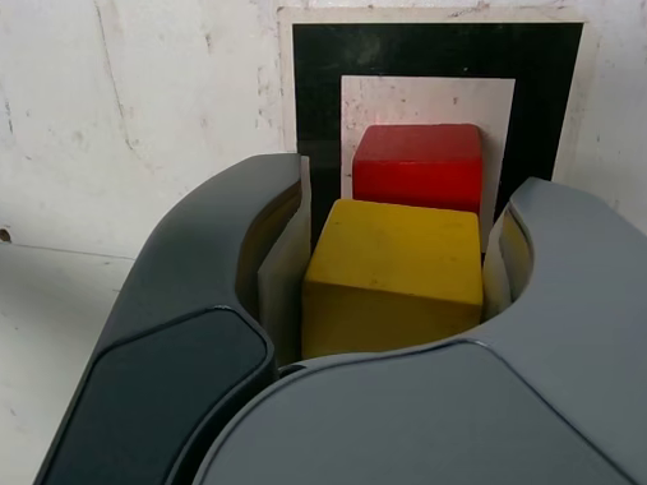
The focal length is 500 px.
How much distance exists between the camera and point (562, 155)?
0.607 ft

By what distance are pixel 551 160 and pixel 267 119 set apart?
10.9 cm

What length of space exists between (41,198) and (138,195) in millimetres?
56

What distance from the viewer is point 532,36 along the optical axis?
0.17m

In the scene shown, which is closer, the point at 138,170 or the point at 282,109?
the point at 282,109

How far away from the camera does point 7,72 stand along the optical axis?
20.9cm

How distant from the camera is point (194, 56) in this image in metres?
0.19

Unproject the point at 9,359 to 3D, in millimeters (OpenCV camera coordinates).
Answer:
(-201, 75, 307)

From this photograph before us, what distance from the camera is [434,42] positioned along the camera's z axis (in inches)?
6.84

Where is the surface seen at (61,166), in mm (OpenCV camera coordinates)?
(-125, -36, 228)

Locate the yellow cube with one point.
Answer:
[392,277]

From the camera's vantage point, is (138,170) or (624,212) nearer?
(624,212)

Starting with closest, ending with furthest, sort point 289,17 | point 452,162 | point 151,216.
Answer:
point 452,162 → point 289,17 → point 151,216

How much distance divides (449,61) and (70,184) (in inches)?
7.07

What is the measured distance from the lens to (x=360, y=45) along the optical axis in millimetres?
178

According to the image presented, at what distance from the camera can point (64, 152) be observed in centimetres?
22.4

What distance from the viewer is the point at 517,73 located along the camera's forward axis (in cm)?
17.4
